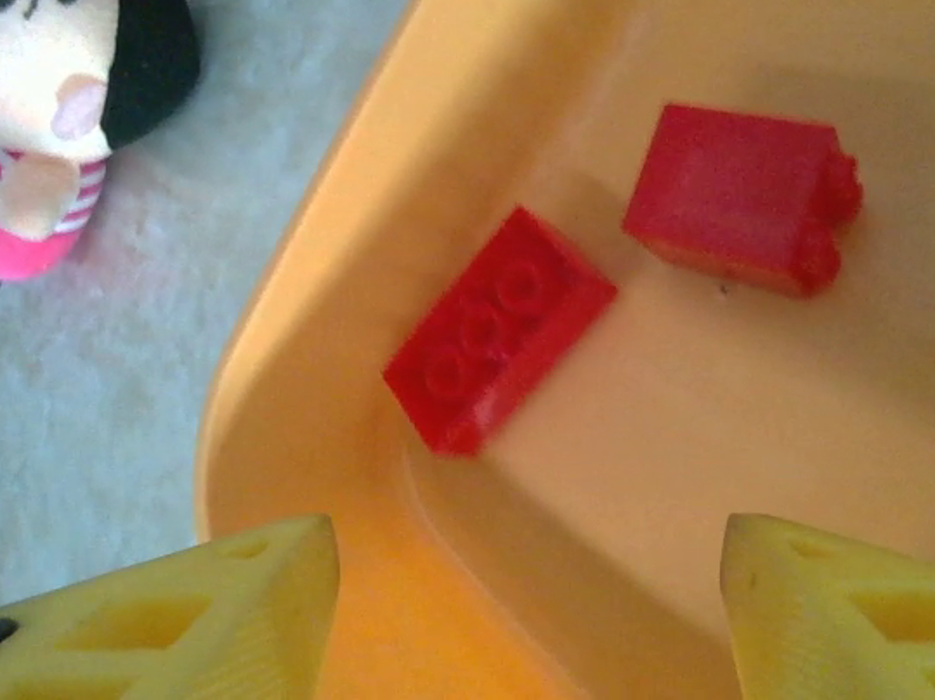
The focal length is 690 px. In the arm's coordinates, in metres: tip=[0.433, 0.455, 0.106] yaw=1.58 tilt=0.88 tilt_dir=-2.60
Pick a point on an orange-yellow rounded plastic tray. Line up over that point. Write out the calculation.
Orange-yellow rounded plastic tray: at (300, 319)
Spot straight below the gripper: (712, 519)
Gap right in the image: about -0.088 m
Gap up in the image: about 0.050 m
Image right, in the arm's axes = (cos(yaw), sin(yaw)) = (cos(1.58), sin(1.58)) = (-0.009, 1.000)
Image up, in the arm's axes = (-sin(yaw), cos(yaw)) = (-1.000, -0.009)
Move = gap right * image right + gap up * image up = -0.088 * (-0.009, 1.000) + 0.050 * (-1.000, -0.009) = (-0.049, -0.088) m
Target = tip + move = (0.433, 0.455) + (-0.049, -0.088) = (0.384, 0.367) m
Length of the move = sqrt((-0.049)^2 + (-0.088)^2) = 0.101 m
Lined up to begin with (within 0.02 m)? 0.101 >= 0.02, so no
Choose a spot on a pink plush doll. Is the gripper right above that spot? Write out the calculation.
Pink plush doll: at (49, 59)
Spot straight below the gripper: (712, 519)
Gap right in the image: about -0.222 m
Gap up in the image: about 0.166 m
Image right, in the arm's axes = (cos(yaw), sin(yaw)) = (cos(1.58), sin(1.58)) = (-0.009, 1.000)
Image up, in the arm's axes = (-sin(yaw), cos(yaw)) = (-1.000, -0.009)
Move = gap right * image right + gap up * image up = -0.222 * (-0.009, 1.000) + 0.166 * (-1.000, -0.009) = (-0.164, -0.223) m
Target = tip + move = (0.433, 0.455) + (-0.164, -0.223) = (0.269, 0.232) m
Length of the move = sqrt((-0.164)^2 + (-0.223)^2) = 0.277 m
Lined up (within 0.02 m)? 0.277 >= 0.02, so no
